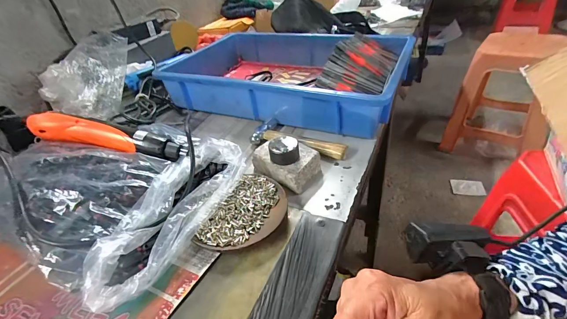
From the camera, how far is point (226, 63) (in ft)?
2.640

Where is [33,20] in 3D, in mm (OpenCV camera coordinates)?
(-457, -255, 549)

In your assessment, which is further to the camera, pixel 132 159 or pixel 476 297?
pixel 132 159

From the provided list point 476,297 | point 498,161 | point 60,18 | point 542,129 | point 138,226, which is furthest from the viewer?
point 498,161

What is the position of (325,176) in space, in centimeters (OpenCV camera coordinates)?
(5.6, 2.3, 40.3)

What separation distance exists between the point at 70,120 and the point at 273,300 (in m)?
0.353

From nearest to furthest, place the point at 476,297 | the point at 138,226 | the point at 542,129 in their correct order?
1. the point at 476,297
2. the point at 138,226
3. the point at 542,129

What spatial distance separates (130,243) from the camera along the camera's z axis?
297 mm

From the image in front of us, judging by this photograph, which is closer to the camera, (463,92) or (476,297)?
(476,297)

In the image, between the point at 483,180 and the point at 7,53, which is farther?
the point at 483,180

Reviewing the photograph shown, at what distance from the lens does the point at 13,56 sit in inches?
21.04

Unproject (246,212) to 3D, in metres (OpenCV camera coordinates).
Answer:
(-0.041, 0.059, 0.334)

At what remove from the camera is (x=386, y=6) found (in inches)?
45.29

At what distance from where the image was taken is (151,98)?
0.587 metres

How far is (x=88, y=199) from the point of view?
328 millimetres

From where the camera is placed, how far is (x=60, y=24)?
587 millimetres

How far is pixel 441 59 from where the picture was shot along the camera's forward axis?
2536 millimetres

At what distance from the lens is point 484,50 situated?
1241 mm

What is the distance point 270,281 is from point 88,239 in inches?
7.25

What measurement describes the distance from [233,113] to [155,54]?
319 mm

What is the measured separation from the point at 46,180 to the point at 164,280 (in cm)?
18.3

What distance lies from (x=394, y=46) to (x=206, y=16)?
651 millimetres

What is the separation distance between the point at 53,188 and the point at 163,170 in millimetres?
112
